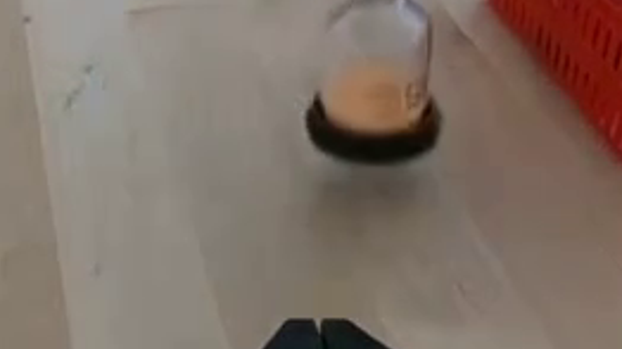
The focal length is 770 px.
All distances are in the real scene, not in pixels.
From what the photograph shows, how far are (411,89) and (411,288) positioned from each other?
0.065 m

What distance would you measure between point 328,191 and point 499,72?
0.332 ft

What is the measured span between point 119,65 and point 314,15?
0.092m

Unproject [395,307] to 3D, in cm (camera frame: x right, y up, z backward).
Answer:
(2.6, -4.2, -24.5)

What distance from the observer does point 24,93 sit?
0.312 meters

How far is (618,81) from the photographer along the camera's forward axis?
28.1 centimetres

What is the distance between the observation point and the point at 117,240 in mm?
258

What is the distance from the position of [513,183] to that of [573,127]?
0.137ft

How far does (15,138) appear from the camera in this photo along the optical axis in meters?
0.293

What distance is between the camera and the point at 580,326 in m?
0.244

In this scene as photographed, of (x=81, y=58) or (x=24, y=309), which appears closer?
(x=24, y=309)

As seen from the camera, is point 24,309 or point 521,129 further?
point 521,129

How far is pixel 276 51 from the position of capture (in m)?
0.339

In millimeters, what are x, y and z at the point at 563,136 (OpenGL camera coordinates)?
(95, 14, -306)

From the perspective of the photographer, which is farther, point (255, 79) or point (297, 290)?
point (255, 79)

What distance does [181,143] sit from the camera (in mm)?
294

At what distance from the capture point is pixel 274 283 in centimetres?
24.9

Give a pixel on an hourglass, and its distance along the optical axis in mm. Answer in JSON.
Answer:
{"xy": [376, 58], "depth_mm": 252}
